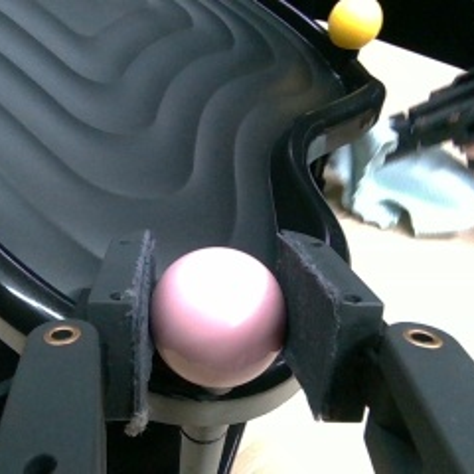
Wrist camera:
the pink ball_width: 1.1 inches
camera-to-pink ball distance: 3.4 inches
